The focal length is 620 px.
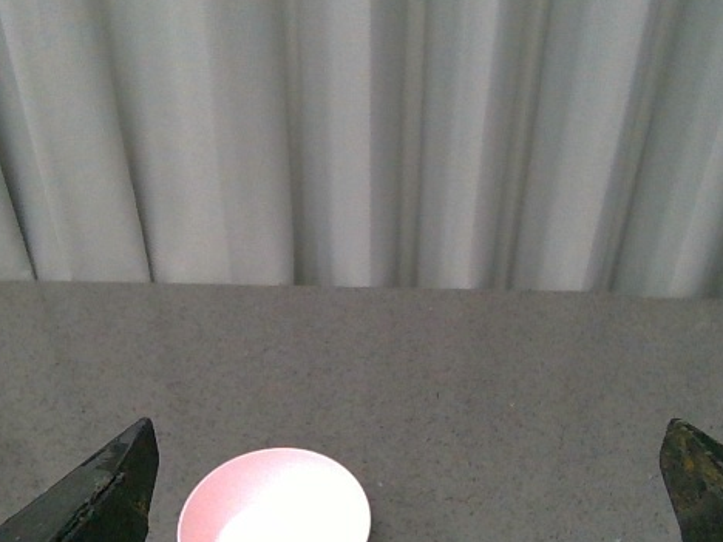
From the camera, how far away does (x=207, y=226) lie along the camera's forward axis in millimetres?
703

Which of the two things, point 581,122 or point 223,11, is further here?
point 581,122

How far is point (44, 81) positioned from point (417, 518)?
53.4 cm

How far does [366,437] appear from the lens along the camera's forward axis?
510 mm

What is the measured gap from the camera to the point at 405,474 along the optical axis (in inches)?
18.70

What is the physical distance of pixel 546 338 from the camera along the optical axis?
0.646m

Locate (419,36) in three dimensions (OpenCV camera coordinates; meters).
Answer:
(0.059, -0.239, 0.636)

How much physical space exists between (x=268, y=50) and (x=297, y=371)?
318mm

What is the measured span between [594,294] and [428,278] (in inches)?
7.68

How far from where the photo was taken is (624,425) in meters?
0.527

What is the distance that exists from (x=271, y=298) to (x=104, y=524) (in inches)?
24.92

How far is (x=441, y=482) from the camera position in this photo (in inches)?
18.45

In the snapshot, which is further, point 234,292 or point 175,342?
point 234,292

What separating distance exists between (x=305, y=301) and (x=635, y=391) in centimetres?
35.3

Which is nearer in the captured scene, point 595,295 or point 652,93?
point 652,93

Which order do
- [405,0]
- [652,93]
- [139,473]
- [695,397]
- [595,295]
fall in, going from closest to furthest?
1. [139,473]
2. [695,397]
3. [405,0]
4. [652,93]
5. [595,295]

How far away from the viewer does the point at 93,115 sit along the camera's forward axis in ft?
2.063

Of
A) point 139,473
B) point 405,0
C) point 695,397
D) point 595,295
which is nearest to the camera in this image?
point 139,473

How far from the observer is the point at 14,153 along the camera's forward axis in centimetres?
67.2

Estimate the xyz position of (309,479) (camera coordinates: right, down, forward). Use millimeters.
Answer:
(-37, 151, 437)

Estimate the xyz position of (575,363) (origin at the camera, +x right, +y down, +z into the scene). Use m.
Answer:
(0.210, 0.092, 0.607)

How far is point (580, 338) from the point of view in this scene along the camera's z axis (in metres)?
0.647

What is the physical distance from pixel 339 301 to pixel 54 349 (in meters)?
0.304
